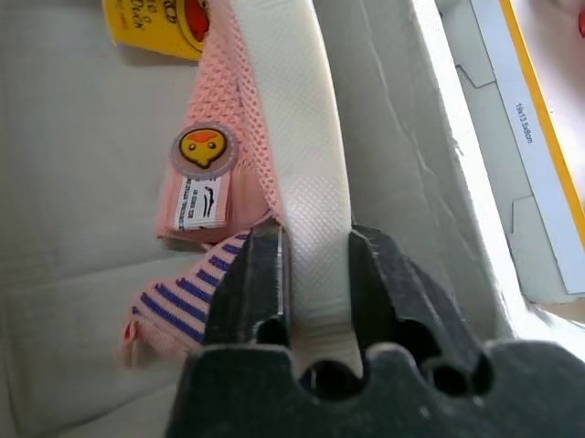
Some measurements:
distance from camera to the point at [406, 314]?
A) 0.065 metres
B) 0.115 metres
A

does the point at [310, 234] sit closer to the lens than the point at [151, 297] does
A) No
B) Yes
B

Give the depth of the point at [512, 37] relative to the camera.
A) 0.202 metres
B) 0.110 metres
A

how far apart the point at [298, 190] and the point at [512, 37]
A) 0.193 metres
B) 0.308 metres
A

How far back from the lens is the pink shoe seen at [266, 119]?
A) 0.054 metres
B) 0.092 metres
B

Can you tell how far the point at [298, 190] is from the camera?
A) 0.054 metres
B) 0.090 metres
B

